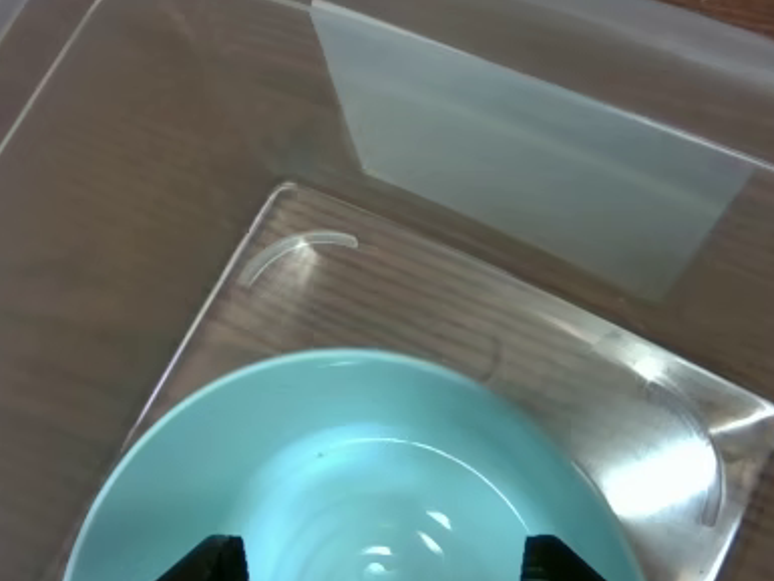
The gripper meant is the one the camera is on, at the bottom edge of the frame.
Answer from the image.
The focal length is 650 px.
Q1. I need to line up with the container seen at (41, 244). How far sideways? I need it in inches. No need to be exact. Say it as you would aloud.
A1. Three inches left

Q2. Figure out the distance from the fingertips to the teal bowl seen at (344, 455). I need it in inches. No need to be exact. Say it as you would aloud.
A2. Three inches

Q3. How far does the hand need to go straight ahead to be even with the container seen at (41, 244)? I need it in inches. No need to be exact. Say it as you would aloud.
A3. Three inches

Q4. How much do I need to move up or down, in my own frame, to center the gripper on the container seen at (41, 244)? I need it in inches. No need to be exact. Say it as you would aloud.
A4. One inch up

